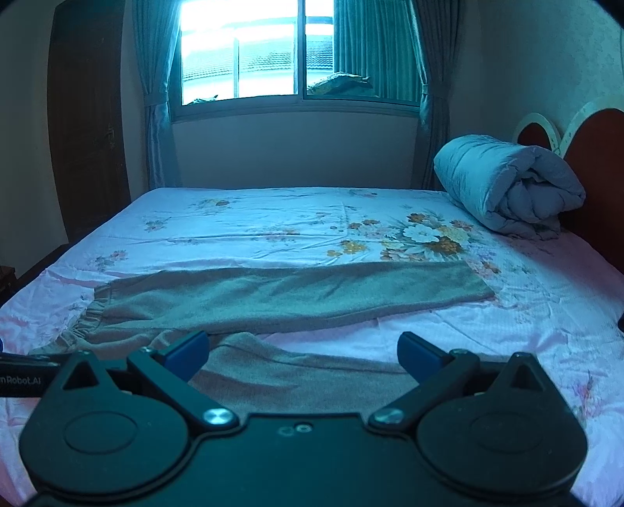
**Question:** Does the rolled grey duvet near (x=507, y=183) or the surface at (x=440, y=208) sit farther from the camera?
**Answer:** The surface at (x=440, y=208).

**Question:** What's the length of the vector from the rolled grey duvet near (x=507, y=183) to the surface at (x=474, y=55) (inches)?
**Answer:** Approx. 53.0 in.

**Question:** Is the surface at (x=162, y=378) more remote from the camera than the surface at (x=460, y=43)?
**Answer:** No.

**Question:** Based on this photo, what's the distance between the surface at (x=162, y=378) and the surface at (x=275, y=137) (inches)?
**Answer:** Approx. 69.9 in.

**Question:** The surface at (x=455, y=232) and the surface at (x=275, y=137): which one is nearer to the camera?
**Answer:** The surface at (x=455, y=232).

